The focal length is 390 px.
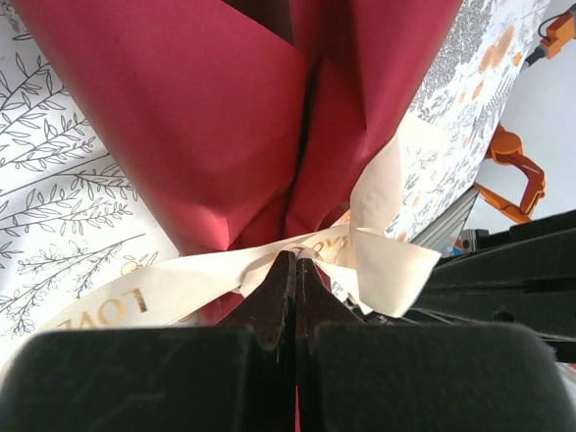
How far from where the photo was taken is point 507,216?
0.718 meters

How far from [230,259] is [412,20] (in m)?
0.114

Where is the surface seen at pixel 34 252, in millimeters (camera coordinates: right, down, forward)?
(-101, 15, 153)

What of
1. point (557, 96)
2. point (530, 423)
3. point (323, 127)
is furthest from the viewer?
point (557, 96)

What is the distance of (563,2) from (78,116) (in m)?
0.663

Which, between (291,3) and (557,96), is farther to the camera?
(557,96)

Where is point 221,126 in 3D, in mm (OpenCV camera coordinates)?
(-23, -31, 133)

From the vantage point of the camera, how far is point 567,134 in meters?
0.593

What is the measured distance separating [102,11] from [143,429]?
9.8cm

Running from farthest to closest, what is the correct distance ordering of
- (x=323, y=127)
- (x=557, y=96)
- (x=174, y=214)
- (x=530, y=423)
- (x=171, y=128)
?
(x=557, y=96)
(x=323, y=127)
(x=174, y=214)
(x=171, y=128)
(x=530, y=423)

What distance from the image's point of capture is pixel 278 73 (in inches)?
5.59

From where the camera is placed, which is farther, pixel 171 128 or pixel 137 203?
pixel 137 203

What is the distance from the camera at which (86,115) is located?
12.0cm

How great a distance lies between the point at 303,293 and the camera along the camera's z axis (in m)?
0.102

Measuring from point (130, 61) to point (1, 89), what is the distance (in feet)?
0.162

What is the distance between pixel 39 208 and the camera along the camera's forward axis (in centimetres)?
14.6

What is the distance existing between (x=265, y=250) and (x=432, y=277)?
0.097 metres

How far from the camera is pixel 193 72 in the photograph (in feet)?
0.383

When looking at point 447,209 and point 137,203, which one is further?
point 447,209

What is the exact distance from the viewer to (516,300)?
180 mm

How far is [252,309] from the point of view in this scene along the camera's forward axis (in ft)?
0.295

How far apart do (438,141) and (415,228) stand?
0.493 ft

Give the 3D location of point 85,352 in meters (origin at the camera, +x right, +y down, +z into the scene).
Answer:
(-0.017, 0.012, 0.033)
